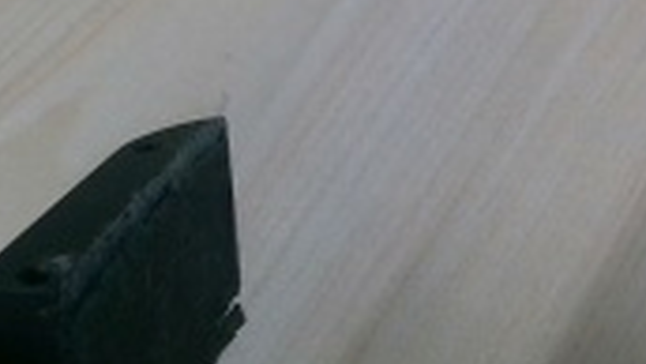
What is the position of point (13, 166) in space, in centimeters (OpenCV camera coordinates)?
(-5.3, -0.3, 15.6)

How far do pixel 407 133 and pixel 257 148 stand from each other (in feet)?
0.088

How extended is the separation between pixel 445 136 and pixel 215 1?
0.053 m

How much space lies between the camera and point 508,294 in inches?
5.30

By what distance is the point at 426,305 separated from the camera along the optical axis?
13.6 centimetres

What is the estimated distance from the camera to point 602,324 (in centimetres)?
13.0

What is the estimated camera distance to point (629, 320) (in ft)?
0.427

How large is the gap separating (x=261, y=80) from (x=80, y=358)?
0.091 meters

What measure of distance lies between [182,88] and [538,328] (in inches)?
3.06

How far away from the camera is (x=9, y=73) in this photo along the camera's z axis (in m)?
0.163

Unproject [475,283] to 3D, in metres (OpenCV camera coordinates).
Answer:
(0.026, 0.017, 0.136)

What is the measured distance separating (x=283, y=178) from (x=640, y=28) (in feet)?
0.242

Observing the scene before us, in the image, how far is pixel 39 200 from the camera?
15.2 centimetres

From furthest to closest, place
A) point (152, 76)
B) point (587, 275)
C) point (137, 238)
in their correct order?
point (152, 76)
point (587, 275)
point (137, 238)

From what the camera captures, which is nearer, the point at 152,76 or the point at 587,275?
the point at 587,275

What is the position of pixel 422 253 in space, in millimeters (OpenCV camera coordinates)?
(17, 12, 139)

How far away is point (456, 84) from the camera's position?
0.493 ft

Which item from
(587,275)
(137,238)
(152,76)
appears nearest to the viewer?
(137,238)

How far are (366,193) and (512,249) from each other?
0.090ft

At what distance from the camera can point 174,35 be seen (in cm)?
16.2

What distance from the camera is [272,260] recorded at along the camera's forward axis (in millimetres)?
143
